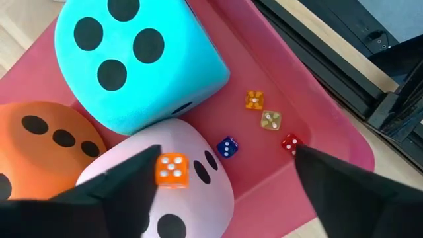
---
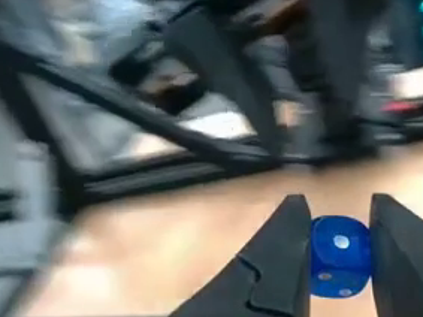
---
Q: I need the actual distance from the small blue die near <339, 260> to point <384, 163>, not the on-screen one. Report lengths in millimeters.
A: About 438 mm.
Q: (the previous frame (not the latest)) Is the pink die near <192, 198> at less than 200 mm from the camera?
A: Yes
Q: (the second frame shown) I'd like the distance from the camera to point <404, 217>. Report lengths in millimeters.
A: 88 mm from the camera.
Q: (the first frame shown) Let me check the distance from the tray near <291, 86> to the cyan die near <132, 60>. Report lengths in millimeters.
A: They're about 115 mm apart.
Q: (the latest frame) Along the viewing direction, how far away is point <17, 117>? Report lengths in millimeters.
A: I'd say 616 mm.
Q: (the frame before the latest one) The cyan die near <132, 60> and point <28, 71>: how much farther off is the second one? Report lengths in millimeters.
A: Around 46 mm deeper.
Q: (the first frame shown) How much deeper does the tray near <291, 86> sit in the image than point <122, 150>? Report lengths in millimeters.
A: Close to 43 mm.
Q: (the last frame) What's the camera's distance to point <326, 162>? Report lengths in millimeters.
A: Maybe 535 mm.
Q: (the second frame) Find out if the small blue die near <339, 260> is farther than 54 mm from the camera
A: Yes
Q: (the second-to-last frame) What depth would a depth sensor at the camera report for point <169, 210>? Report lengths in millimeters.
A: 113 mm from the camera.
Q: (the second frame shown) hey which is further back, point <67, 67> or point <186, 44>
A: Point <67, 67> is the farther one.
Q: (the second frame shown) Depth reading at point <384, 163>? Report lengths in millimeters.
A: Its depth is about 502 mm.
